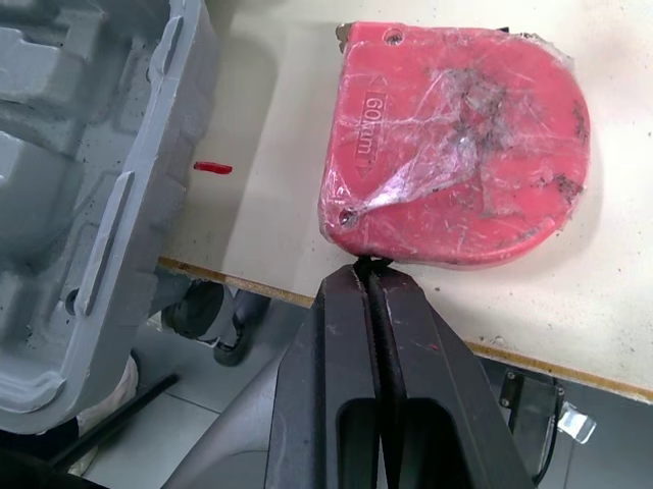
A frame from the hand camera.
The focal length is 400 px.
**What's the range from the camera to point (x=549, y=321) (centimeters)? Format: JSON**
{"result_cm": 9.3}

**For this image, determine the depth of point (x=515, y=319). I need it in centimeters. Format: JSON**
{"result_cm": 9.4}

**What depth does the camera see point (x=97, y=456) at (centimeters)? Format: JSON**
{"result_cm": 83.0}

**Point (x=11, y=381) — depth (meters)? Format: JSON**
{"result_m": 0.093}

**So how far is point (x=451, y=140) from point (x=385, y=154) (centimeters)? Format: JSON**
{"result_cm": 1.6}

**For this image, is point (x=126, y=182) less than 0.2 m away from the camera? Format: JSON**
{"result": true}

